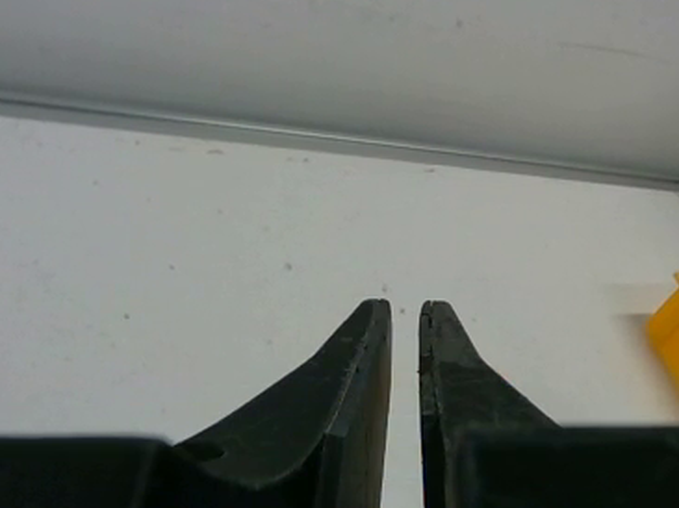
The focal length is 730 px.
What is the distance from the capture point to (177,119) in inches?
28.89

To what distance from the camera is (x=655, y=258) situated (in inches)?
30.43

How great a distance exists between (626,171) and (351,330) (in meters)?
0.891

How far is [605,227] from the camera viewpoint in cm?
79.0

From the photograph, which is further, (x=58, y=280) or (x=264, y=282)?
(x=264, y=282)

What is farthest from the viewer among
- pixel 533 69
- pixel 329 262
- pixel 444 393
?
pixel 533 69

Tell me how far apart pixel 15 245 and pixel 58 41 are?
218mm

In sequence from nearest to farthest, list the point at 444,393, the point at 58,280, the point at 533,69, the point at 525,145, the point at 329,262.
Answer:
the point at 444,393 → the point at 58,280 → the point at 329,262 → the point at 533,69 → the point at 525,145

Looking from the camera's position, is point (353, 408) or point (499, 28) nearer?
point (353, 408)

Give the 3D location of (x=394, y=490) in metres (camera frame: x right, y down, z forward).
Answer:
(0.039, 0.164, 0.506)

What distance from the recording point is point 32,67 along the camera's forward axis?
696mm

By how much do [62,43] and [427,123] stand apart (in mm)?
376

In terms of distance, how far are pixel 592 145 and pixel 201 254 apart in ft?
1.736

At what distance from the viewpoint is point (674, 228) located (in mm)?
826

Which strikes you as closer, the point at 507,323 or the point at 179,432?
the point at 179,432

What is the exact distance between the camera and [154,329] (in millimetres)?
548

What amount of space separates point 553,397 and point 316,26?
413 mm

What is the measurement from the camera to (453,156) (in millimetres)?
825

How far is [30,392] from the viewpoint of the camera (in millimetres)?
491

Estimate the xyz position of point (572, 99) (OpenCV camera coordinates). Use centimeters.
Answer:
(27.4, -18.3, 82.4)

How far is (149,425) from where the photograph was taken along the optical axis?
496 millimetres

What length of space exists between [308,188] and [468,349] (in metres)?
0.593

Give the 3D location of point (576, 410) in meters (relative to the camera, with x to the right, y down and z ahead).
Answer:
(0.199, 0.132, 0.595)
